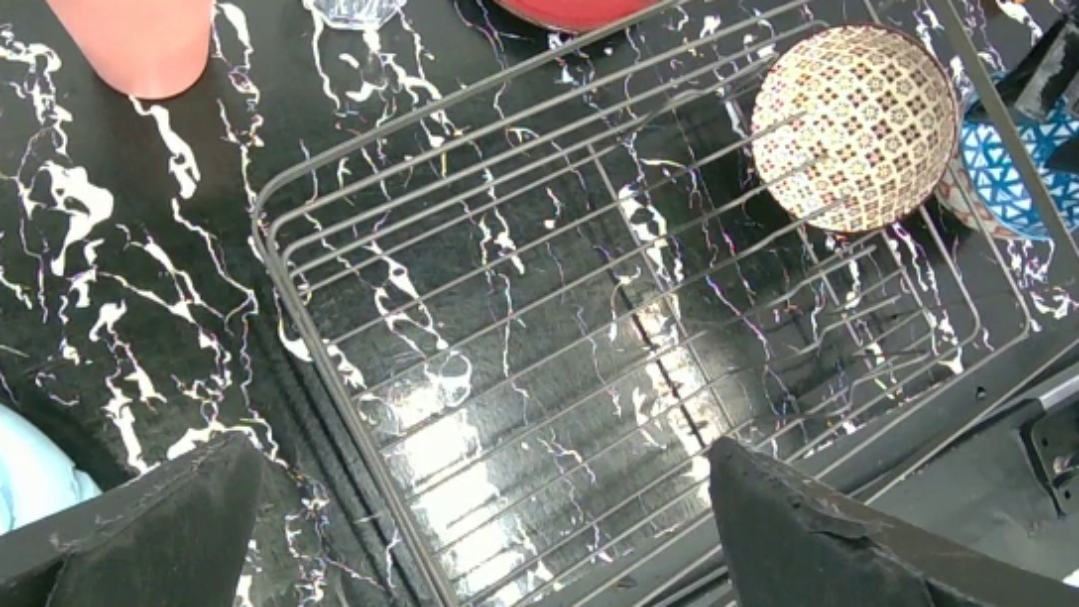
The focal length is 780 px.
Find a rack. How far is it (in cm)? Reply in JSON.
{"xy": [548, 288], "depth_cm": 45.9}
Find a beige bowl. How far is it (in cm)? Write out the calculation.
Position in the image: (861, 102)
Opposite edges: (856, 26), (856, 231)
Apparent size = 231 - 26 = 205 px
True size ≈ 11.2 cm
Depth = focal length · true size / apparent size = 780 · 11.2 / 205 = 42.6 cm
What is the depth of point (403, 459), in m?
0.421
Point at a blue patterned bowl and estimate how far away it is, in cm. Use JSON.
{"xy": [990, 165], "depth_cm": 49.1}
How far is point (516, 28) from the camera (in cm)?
47.8
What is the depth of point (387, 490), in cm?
35.2
